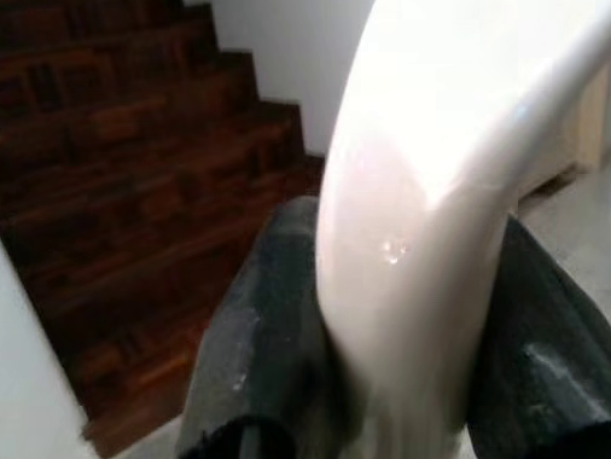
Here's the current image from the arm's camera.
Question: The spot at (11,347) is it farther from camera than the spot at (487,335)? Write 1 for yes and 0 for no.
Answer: 1

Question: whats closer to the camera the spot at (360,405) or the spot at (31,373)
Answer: The spot at (360,405).

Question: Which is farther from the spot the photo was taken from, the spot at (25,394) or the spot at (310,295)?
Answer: The spot at (25,394).

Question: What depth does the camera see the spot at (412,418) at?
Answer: 0.063m.

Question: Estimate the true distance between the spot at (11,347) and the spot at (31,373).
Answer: 0.059m.

